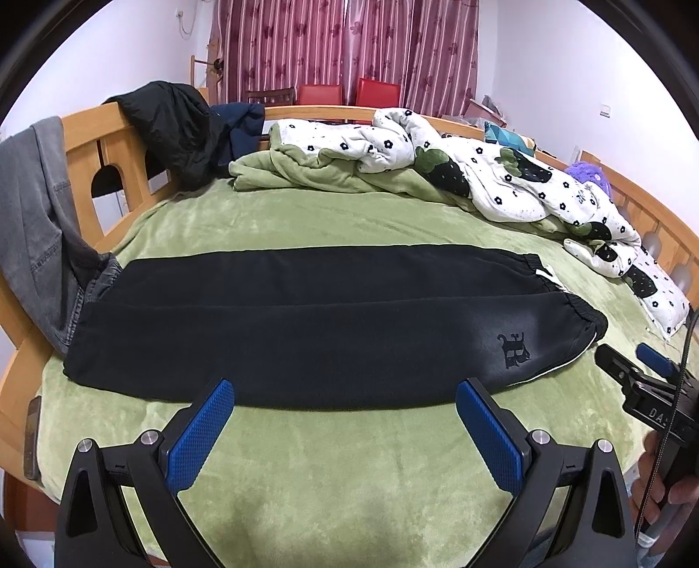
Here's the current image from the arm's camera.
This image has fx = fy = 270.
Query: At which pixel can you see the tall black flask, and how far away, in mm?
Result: I don't see any tall black flask in this image.
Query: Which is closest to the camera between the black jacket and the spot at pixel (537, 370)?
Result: the spot at pixel (537, 370)
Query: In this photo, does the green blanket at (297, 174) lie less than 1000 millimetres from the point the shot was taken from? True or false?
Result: true
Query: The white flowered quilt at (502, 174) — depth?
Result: around 693 millimetres
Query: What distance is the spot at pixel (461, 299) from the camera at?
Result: around 390 millimetres
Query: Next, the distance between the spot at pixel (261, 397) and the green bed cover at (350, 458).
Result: around 119 millimetres
